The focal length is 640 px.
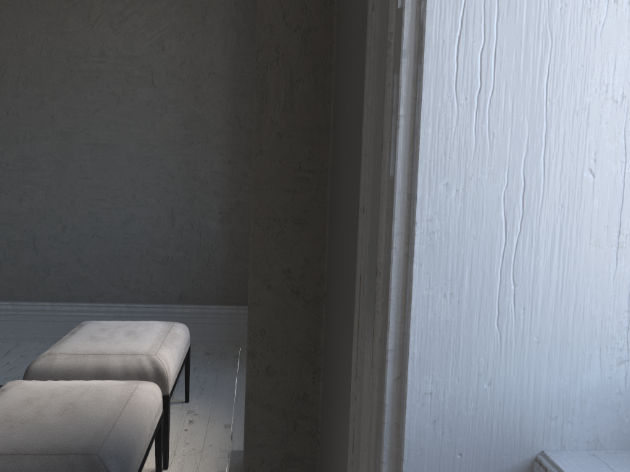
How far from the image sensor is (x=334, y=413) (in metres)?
1.41

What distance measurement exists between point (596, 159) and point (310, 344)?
1.05 m

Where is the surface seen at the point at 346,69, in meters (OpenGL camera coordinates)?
(0.07, 0.36, -1.39)

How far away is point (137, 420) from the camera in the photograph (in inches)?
81.3

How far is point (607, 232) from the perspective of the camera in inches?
29.7

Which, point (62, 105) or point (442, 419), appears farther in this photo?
point (62, 105)

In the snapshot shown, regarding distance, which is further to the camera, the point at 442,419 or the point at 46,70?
the point at 46,70

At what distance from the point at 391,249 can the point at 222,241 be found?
398cm

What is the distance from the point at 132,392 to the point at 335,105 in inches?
50.8

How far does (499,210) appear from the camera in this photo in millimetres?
740

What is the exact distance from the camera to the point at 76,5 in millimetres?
4429

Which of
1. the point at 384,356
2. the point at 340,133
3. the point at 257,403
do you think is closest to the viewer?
the point at 384,356

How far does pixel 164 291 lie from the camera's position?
15.3 ft

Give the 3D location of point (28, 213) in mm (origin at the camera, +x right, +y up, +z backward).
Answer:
(-1993, 154, -4523)

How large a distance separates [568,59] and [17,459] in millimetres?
1660

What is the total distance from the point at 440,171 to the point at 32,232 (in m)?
4.35

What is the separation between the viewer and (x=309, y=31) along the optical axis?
1597 millimetres

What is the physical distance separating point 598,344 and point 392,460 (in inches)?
11.2

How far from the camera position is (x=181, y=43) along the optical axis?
4508 millimetres

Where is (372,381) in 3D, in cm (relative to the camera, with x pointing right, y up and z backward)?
(7, -18, -80)

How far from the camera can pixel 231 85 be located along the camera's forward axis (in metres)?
4.56

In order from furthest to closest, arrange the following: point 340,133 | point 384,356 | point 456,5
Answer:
1. point 340,133
2. point 384,356
3. point 456,5

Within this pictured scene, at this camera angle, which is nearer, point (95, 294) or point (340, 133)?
point (340, 133)
